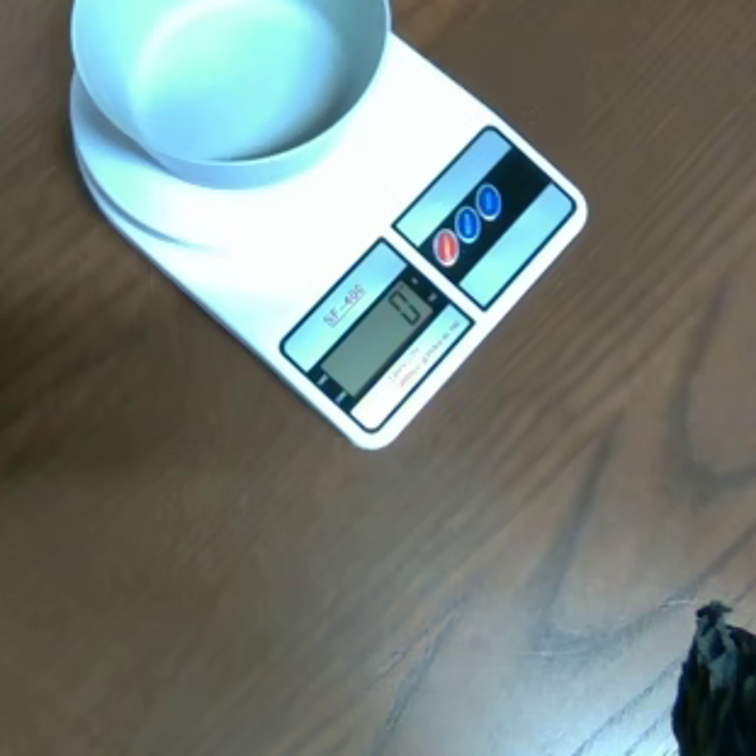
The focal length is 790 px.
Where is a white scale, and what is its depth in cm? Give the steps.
Pixel: (365, 263)
Opposite edges: (198, 300), (418, 54)
Size in pixels = √((418 − 198)² + (300 − 54)²) = 330 px
True size ≈ 15.2 cm
Depth = focal length × true size ÷ size in pixels = 790 × 15.2 ÷ 330 = 36.4 cm
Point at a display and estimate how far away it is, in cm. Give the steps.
Pixel: (397, 317)
Opposite edges: (336, 383), (417, 295)
Size in pixels = √((417 − 336)² + (383 − 295)²) = 120 px
True size ≈ 5.2 cm
Depth = focal length × true size ÷ size in pixels = 790 × 5.2 ÷ 120 = 34.2 cm
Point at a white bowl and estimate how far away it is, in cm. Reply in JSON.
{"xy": [229, 40], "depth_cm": 34.3}
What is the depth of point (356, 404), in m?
0.332
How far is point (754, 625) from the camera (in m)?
0.328
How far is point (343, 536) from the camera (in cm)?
33.7
